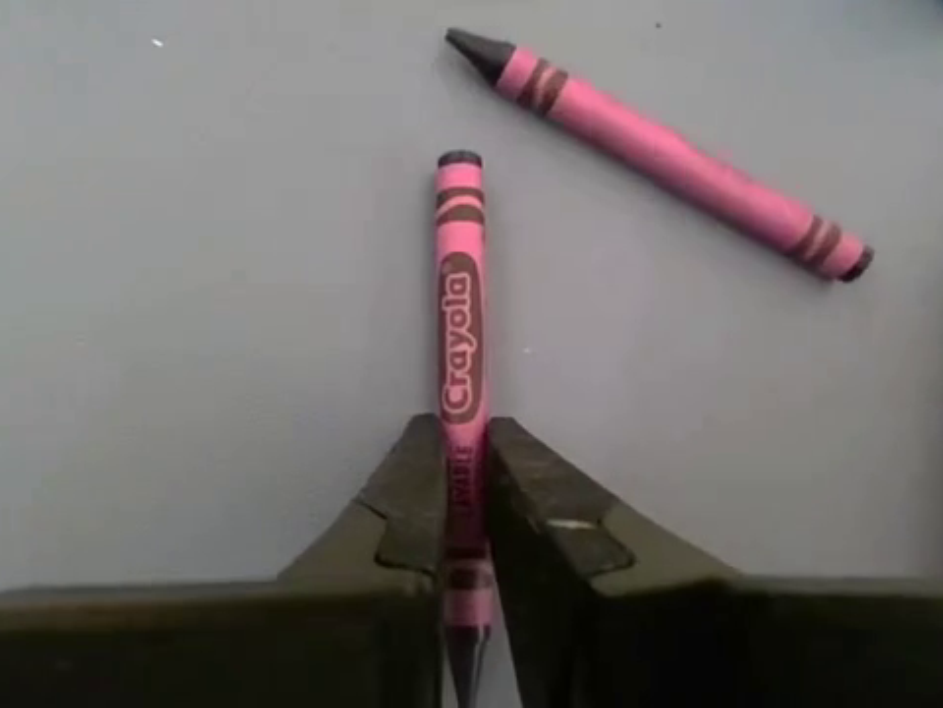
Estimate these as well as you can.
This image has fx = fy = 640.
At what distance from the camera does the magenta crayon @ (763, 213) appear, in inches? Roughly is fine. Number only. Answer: 4
